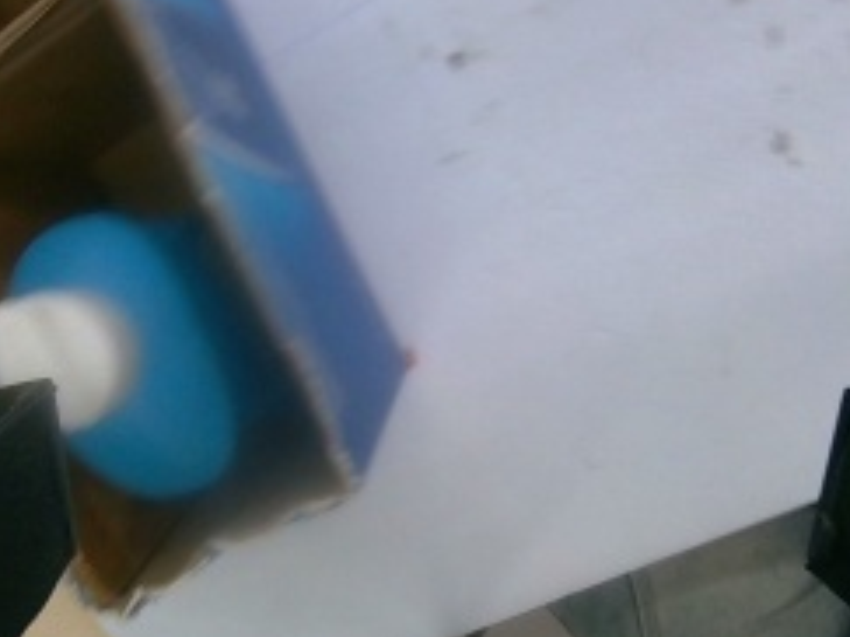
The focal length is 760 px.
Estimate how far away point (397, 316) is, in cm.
36.2
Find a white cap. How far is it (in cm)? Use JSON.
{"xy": [50, 334], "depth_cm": 17.4}
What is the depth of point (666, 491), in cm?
36.8
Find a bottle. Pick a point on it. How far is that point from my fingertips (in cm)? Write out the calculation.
Where the fingertips would meet: at (429, 432), depth ≈ 11.4 cm
Bottle: at (120, 320), depth ≈ 18.7 cm
Ahead = object depth - fingertip depth = 18.7 - 11.4 = 7.3 cm
Right of the fingertips ≈ -7.0 cm
Down from the fingertips ≈ -2.3 cm
Distance = √(ahead² + right² + down²) = √(7.3² + (-7.0)² + (-2.3)²) = 10.4 cm
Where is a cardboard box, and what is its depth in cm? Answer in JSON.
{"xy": [15, 92], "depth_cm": 22.5}
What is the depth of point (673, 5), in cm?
31.8
